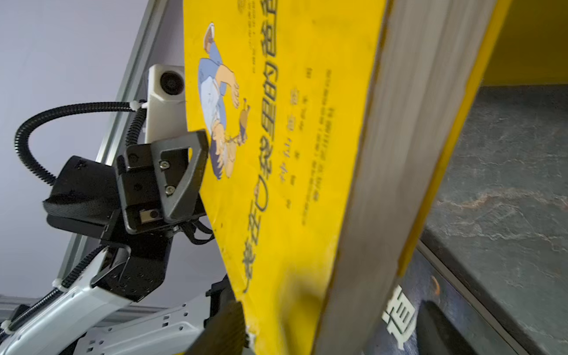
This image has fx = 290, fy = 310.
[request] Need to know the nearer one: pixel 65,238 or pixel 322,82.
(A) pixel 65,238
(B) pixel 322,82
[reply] (B)
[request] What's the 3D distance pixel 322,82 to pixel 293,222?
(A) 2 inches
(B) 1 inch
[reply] (A)
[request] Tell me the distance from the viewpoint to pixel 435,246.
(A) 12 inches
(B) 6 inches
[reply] (A)
